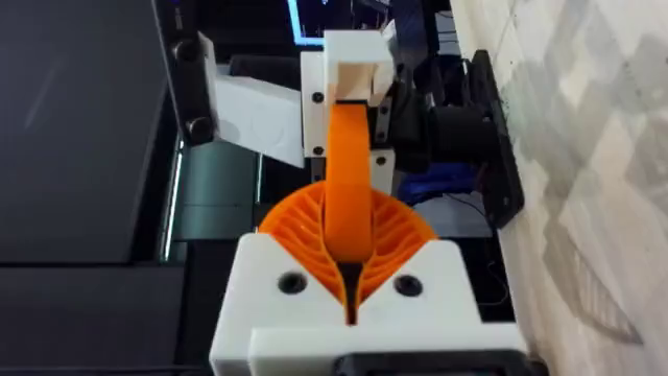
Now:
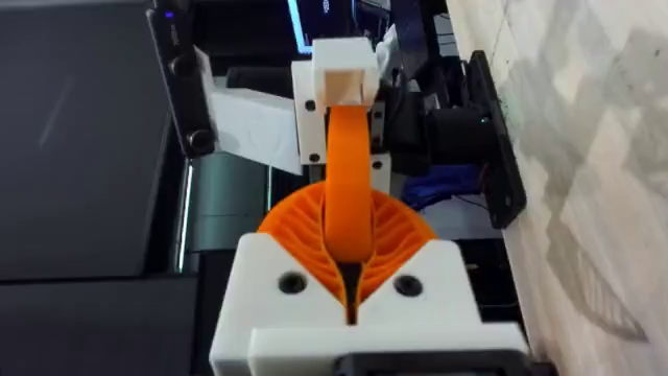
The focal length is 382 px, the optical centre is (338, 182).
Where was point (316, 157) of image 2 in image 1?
[320, 150]
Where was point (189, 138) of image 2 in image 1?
[189, 125]
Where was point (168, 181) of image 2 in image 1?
[158, 168]
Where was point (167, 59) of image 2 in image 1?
[170, 43]
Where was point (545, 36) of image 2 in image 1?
[552, 38]
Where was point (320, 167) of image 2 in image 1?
[323, 162]
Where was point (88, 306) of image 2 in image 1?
[71, 292]
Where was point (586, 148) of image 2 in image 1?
[588, 152]
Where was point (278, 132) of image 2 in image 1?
[280, 123]
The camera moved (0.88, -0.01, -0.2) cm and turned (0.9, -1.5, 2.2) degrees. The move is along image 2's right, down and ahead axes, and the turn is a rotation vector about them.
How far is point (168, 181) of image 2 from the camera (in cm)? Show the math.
In image 1: (158, 168)
Lens distortion: small
Without the rotation = (158, 168) rotated by (-0.9, 1.5, -2.2) degrees = (170, 181)
Disparity in x = 170 − 168 = 2 px, too small to triangulate
Depth ≈ 258.3 cm
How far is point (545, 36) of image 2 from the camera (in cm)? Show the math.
In image 1: (552, 38)
Lens distortion: small
Without the rotation = (552, 38) rotated by (-0.9, 1.5, -2.2) degrees = (558, 34)
Disparity in x = 558 − 545 = 13 px
Pixels from centre = 558 − 338 = 220 px
Depth = (focal length × move right − pixels from centre × move ahead) / disparity = (382 × 0.88 − 220 × (-0.2)) / 13 = (336.16 − (-44)) / 13 = 380.16 / 13 = 29.2 cm
